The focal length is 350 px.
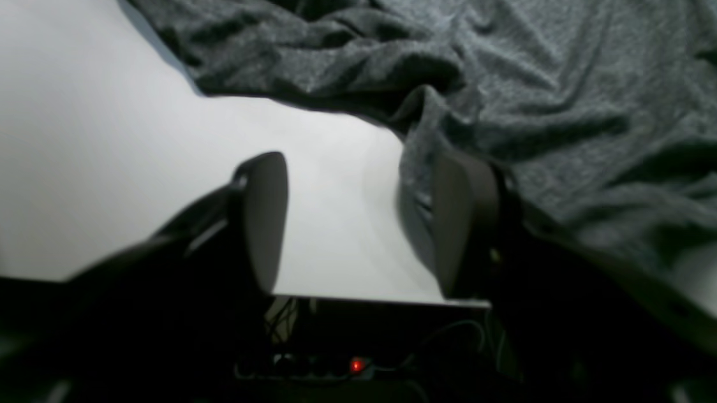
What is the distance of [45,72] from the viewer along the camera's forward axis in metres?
0.22

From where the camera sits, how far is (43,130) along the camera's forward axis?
0.686 ft

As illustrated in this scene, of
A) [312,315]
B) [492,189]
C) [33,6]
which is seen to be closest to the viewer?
[492,189]

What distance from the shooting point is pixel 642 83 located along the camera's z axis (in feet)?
0.75

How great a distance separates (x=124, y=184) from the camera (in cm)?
20.1

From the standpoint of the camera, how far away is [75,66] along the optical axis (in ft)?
0.72

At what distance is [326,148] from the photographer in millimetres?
212

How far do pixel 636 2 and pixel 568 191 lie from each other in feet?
0.54

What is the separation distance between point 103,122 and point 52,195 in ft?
0.17

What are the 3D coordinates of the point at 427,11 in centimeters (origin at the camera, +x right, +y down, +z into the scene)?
(4.7, -13.0, 23.4)

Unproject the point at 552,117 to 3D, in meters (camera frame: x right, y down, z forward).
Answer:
(0.118, -0.051, 0.208)

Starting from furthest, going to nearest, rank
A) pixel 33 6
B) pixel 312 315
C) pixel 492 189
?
1. pixel 33 6
2. pixel 312 315
3. pixel 492 189

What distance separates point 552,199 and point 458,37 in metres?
0.12

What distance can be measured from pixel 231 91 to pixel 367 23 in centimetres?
10.0

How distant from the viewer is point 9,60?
220 mm

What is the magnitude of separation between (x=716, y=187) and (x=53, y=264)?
393 millimetres

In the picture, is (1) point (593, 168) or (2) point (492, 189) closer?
(2) point (492, 189)

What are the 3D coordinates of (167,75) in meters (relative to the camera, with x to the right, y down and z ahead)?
(-0.123, -0.081, 0.223)

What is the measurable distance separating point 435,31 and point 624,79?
0.13m

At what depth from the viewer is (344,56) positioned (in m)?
0.21

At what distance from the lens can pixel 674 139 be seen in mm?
210

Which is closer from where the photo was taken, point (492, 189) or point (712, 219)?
point (492, 189)
